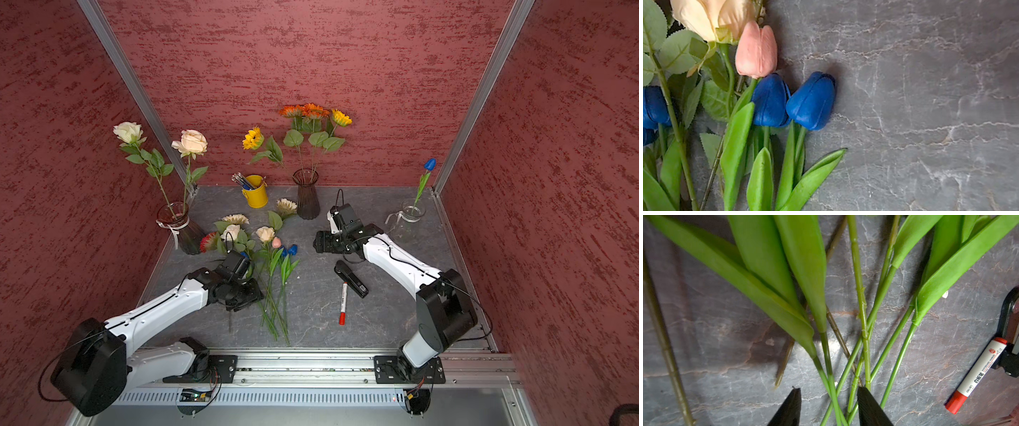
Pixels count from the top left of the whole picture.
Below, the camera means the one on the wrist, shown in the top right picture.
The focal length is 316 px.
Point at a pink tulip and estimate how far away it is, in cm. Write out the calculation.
Pixel: (755, 49)
Endpoints: (738, 45), (777, 55)
Apparent size = √((777 - 738)² + (55 - 45)²) = 40 px
Actual size ≈ 3.3 cm
Distance from the camera = focal length · actual size / apparent size = 316 · 3.3 / 40 = 26.1 cm
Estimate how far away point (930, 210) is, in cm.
22.6
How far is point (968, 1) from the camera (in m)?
0.22
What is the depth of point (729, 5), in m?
0.27
